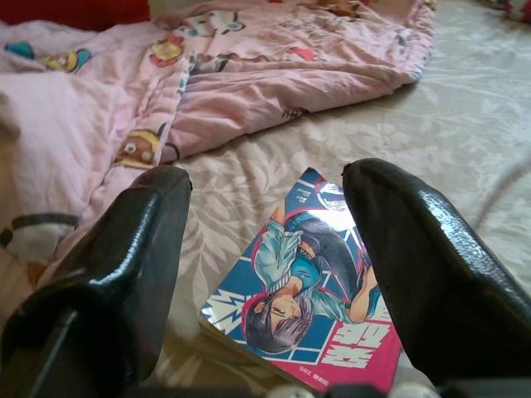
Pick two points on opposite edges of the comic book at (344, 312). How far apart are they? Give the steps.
True span ≈ 14.8 cm
Endpoints: (251, 242), (399, 353)
Apparent span = √((399 - 251)² + (353 - 242)²) = 185 px
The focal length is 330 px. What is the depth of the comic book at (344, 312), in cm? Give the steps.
Depth = focal length × true span / apparent span = 330 × 14.8 / 185 = 26.4 cm
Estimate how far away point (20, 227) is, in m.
0.291
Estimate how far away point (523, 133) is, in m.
0.482
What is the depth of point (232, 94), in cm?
47.8
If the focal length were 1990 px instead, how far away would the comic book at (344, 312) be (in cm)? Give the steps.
Depth = focal length × true span / apparent span = 1990 × 14.8 / 185 = 159.2 cm
